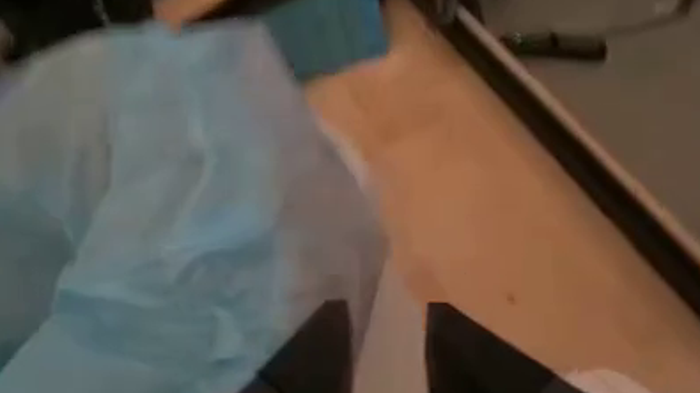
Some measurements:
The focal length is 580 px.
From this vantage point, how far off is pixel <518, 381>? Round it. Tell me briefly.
Roughly 7 cm.
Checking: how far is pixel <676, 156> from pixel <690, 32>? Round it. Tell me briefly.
Roughly 38 cm in a straight line.
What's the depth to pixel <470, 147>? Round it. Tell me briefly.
It's 50 cm away.
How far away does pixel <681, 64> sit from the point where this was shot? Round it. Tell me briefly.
144 cm, roughly.
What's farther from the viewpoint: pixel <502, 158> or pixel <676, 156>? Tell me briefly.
Pixel <676, 156> is the more distant one.
